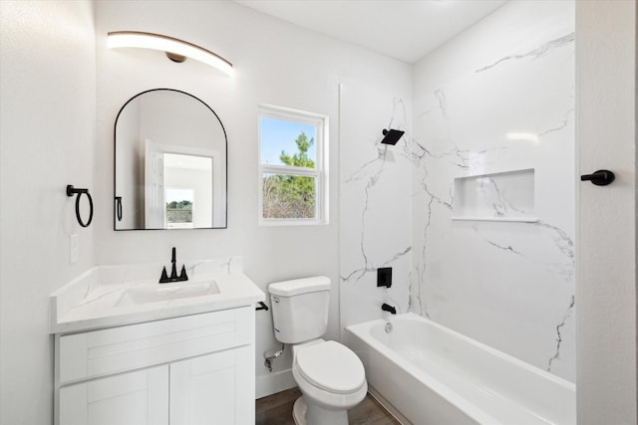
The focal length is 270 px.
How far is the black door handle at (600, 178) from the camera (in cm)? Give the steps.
Endpoints: (580, 178), (615, 178)
Actual span: about 9.8 cm
Span in pixels = 615 - 580 = 35 px
Distance = focal length * actual span / span in pixels = 270 * 9.8 / 35 = 75.6 cm
